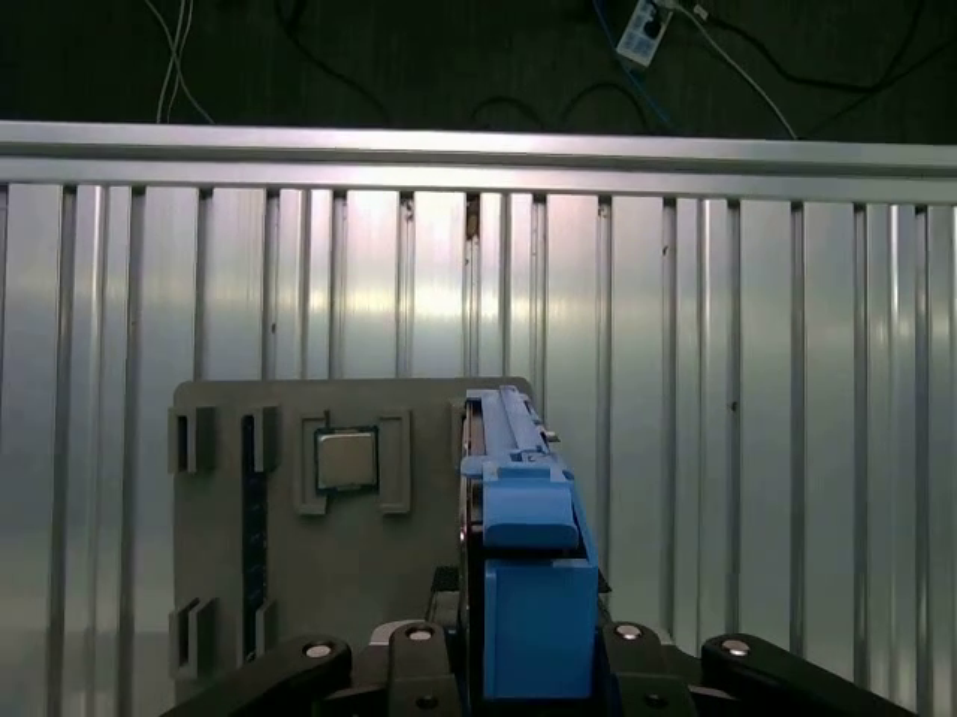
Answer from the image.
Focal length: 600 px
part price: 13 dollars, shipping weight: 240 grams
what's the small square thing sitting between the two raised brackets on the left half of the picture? a computer processor
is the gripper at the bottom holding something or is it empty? it looks like it's holding a blue object between its jaws.
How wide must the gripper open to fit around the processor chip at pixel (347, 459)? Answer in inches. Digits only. 1.3
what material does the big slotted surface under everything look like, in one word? metal
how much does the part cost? 13 dollars
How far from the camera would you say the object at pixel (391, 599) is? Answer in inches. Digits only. 13.5
